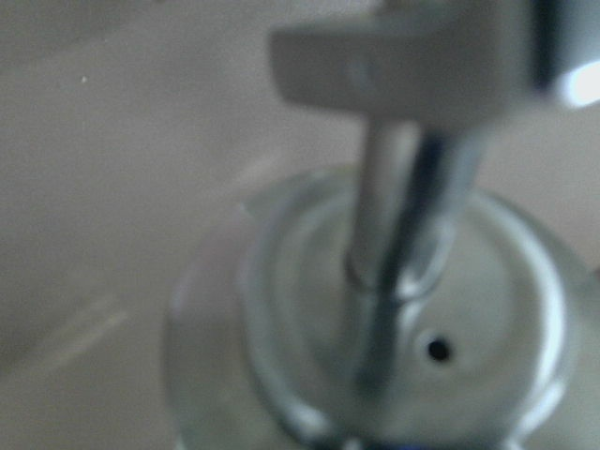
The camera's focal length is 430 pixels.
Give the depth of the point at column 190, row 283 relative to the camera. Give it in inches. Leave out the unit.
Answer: 7.1
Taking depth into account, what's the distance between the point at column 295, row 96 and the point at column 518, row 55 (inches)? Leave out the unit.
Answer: 4.0
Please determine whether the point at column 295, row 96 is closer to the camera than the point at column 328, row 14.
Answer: Yes.
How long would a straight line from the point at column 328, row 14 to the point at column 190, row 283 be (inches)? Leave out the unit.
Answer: 6.4
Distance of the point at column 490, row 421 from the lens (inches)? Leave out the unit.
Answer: 5.0
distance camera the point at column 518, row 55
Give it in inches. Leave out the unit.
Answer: 3.4
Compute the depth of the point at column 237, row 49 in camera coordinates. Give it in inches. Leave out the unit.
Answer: 8.8
